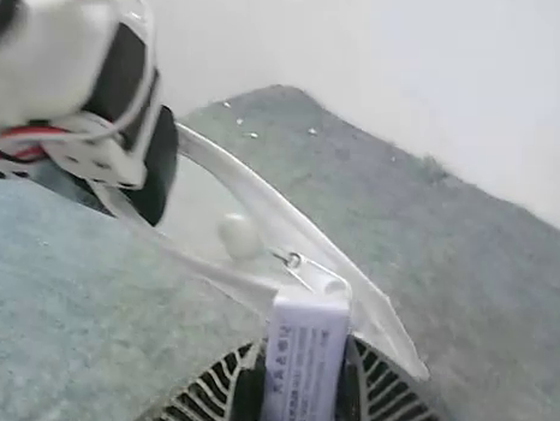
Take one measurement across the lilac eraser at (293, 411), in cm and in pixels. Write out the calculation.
True span ≈ 1.6 cm
Edge pixels: (261, 408), (333, 415)
Apparent span = √((333 - 261)² + (415 - 408)²) = 72 px
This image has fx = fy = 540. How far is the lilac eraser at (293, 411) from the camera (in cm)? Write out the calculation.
Depth = focal length × true span / apparent span = 540 × 1.6 / 72 = 12.0 cm
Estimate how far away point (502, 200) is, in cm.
50.6
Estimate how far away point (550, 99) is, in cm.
44.5
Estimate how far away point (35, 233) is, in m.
0.451
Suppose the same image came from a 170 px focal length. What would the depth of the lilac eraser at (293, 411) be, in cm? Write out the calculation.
Depth = focal length × true span / apparent span = 170 × 1.6 / 72 = 3.8 cm
